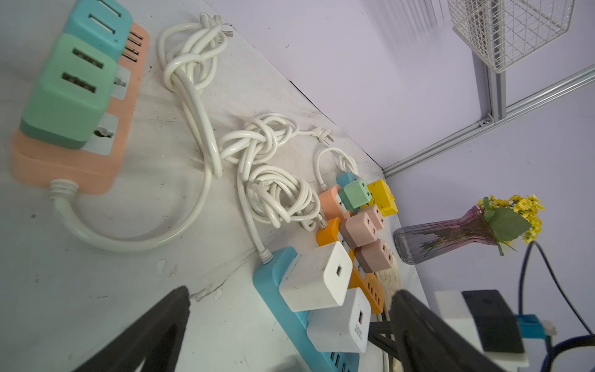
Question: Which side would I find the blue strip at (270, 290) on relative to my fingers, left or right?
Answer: left

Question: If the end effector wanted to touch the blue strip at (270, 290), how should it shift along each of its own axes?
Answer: 2.3 cm left, 9.8 cm down, 8.1 cm forward

